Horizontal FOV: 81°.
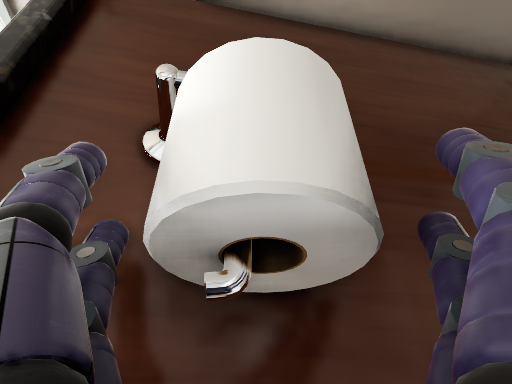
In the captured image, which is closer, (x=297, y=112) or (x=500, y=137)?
(x=297, y=112)

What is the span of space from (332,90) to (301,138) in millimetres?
51

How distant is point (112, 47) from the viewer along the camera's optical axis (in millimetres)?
321

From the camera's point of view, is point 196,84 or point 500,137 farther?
point 500,137

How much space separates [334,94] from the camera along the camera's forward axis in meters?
0.148

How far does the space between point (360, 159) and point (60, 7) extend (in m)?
0.349

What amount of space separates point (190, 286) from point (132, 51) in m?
0.263

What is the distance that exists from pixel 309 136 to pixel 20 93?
27.5 centimetres

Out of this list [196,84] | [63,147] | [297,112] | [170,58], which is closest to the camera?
[297,112]

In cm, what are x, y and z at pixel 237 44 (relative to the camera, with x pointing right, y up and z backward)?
(-0.9, 7.6, -15.4)

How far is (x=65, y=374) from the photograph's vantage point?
0.148 feet

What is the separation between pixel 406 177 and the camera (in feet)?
0.964

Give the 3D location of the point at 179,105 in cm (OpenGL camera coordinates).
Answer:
(-3.9, 4.4, -15.4)

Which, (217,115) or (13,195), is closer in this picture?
(13,195)

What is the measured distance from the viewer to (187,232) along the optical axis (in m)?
0.122

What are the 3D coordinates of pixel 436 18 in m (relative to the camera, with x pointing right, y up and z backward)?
(0.258, 0.248, -0.430)

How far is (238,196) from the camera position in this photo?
0.334 ft

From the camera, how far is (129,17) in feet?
1.176

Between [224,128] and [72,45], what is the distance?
291 millimetres

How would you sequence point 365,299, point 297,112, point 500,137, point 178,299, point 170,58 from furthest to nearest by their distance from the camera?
point 500,137
point 170,58
point 365,299
point 178,299
point 297,112

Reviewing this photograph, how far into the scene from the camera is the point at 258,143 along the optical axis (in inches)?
4.32

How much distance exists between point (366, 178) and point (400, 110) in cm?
27.4

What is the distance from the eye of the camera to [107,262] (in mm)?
138
